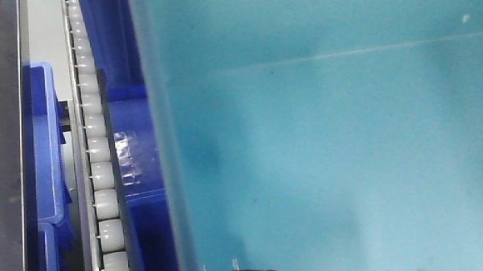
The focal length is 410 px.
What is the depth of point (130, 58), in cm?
49.1
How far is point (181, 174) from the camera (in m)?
0.223
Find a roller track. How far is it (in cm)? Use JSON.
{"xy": [101, 200], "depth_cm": 43.7}
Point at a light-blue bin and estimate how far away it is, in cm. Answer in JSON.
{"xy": [325, 166], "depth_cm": 21.0}
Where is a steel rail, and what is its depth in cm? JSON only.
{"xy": [0, 209], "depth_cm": 36.1}
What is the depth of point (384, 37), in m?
0.221
